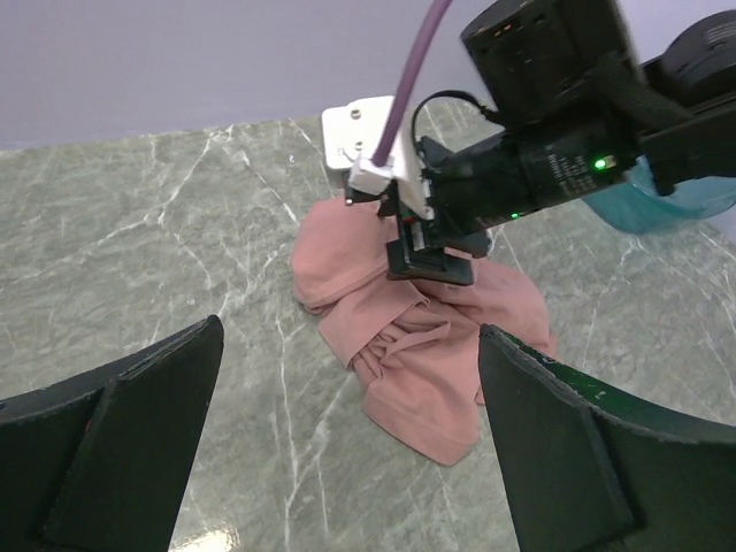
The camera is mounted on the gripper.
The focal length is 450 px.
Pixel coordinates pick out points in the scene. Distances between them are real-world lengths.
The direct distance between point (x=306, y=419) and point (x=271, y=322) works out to 0.104 meters.
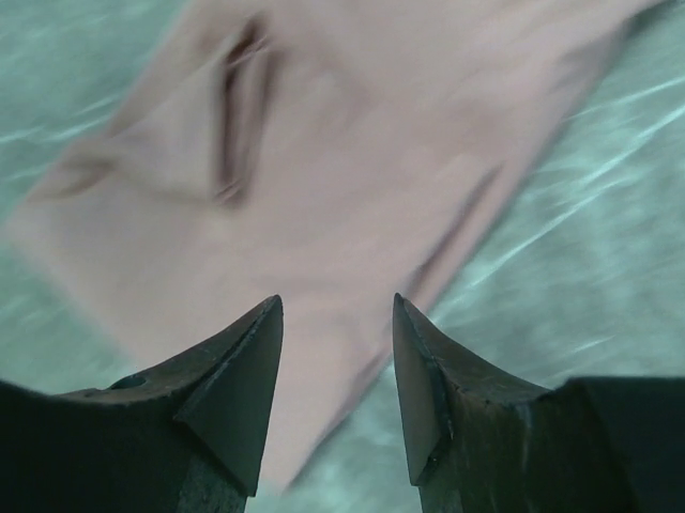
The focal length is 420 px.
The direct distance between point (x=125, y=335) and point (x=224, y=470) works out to 0.241 meters.
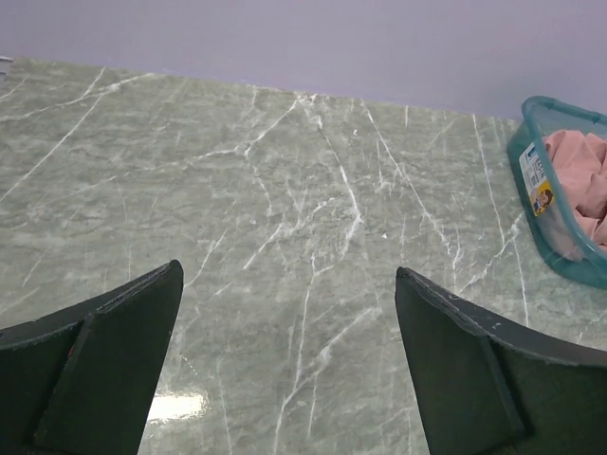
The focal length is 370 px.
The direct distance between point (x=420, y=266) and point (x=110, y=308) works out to 0.444 meters.
